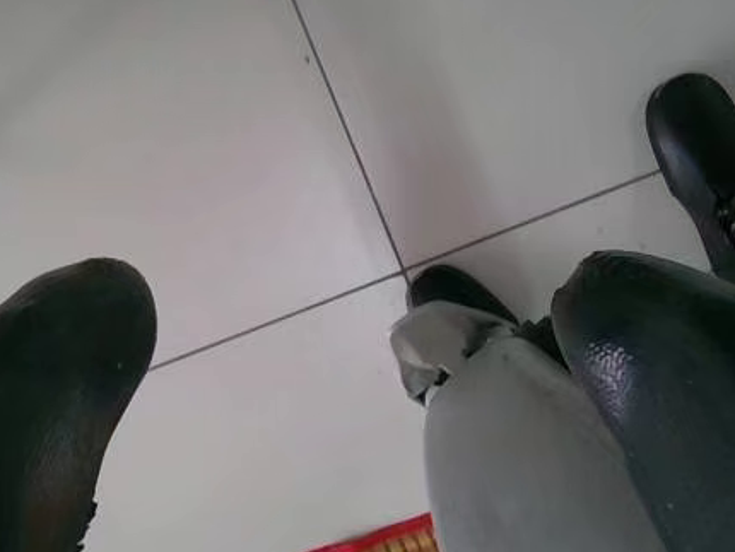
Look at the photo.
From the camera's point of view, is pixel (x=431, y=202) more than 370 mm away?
yes
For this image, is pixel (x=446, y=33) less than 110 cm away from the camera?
yes
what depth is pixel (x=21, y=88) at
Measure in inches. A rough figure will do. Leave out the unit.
25
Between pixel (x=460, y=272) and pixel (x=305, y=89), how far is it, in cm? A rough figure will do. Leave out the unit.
22
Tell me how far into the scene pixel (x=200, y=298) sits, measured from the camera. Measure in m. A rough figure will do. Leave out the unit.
0.66
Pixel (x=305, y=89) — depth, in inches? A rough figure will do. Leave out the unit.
25
